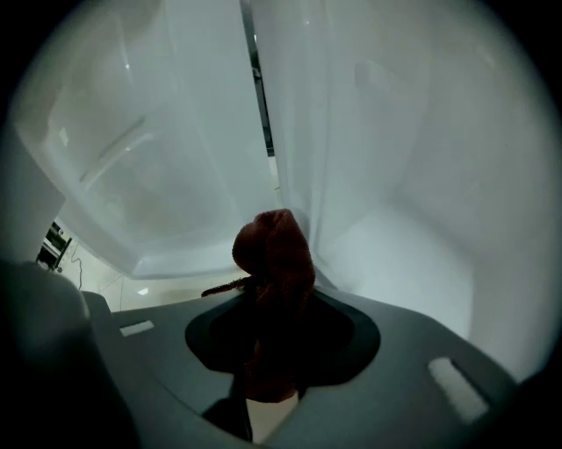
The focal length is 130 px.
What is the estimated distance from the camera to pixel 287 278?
0.292 ft

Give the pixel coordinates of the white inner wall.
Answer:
(404, 192)

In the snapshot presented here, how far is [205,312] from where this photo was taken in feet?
0.18

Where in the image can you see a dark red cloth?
(274, 250)

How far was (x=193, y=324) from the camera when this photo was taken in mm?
46

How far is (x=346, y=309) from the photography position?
0.205 feet
